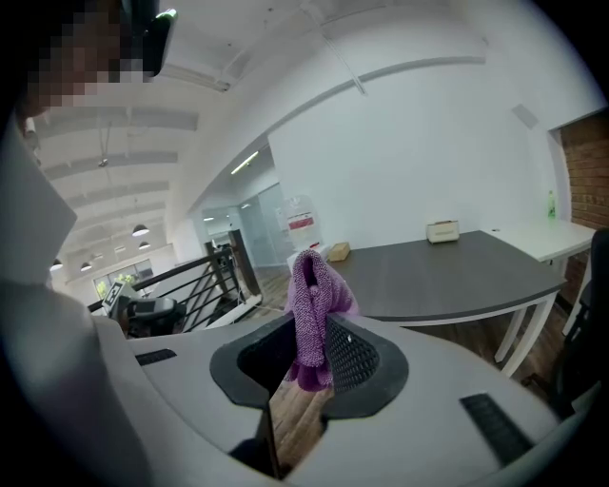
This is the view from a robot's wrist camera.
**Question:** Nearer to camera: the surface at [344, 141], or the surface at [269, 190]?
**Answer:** the surface at [344, 141]

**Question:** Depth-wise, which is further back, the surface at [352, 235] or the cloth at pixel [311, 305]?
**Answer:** the surface at [352, 235]

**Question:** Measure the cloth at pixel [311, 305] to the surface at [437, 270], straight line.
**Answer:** 27.9 inches

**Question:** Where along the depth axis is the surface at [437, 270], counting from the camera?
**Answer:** 20.1 inches

